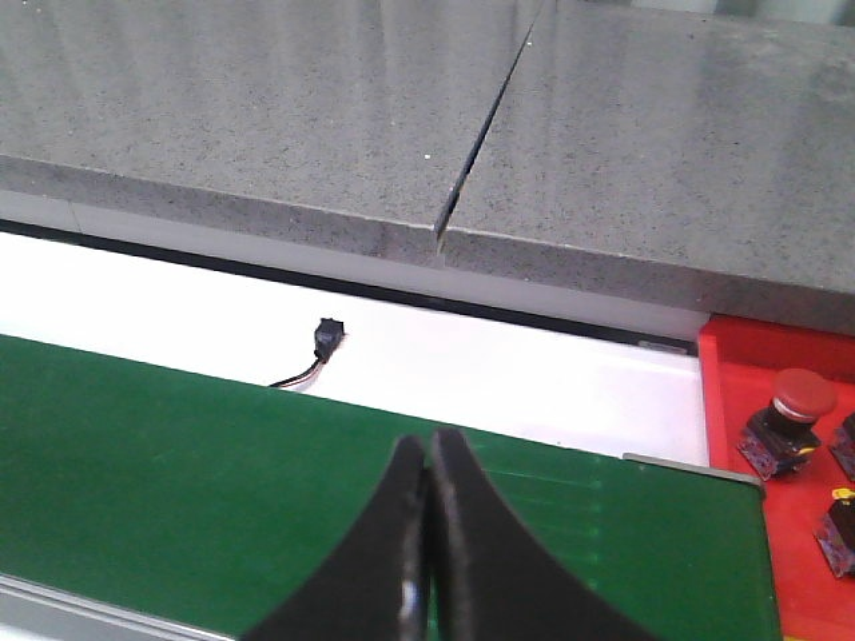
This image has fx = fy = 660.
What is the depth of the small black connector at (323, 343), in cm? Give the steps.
Real size ≈ 3.5 cm
Endpoints: (316, 356), (336, 321)
Size in pixels = √((336 - 316)² + (356 - 321)²) = 40 px
Depth = focal length × real size / size in pixels = 660 × 3.5 / 40 = 57.8 cm
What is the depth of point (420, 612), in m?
0.066
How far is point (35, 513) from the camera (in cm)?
35.5
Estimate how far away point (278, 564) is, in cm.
33.6
